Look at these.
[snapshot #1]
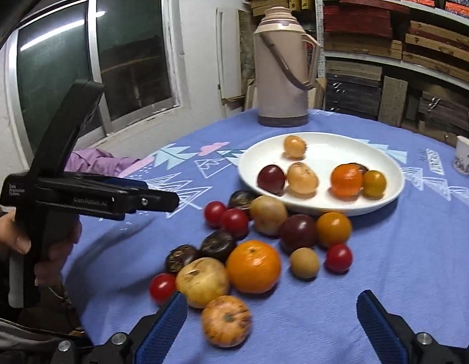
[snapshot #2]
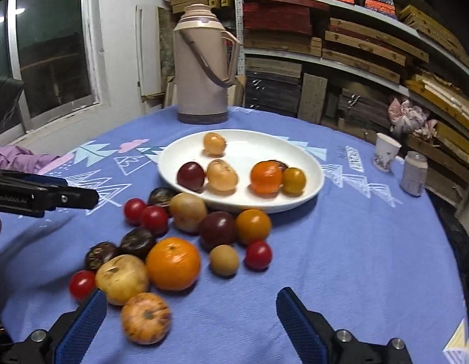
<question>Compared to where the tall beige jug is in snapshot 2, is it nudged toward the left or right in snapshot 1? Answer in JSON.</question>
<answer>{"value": "right"}</answer>
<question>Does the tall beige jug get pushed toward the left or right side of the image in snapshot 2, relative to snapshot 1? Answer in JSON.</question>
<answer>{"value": "left"}</answer>
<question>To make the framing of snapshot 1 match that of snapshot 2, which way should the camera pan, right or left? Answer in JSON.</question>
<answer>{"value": "right"}</answer>
